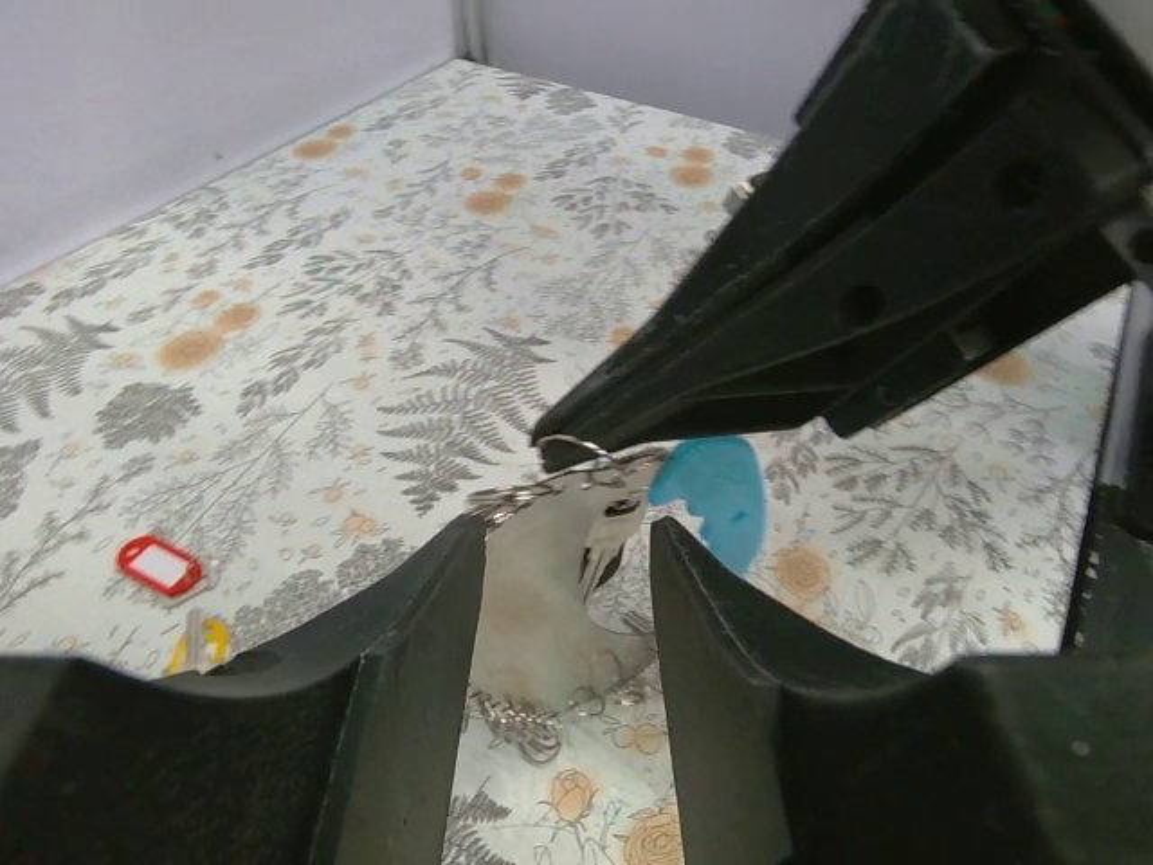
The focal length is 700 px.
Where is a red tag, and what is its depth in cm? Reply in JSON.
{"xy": [150, 559], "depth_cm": 34.8}
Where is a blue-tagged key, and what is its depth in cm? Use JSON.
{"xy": [714, 476], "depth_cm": 21.5}
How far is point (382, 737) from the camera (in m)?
0.075
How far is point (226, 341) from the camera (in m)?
0.469
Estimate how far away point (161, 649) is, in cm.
32.0
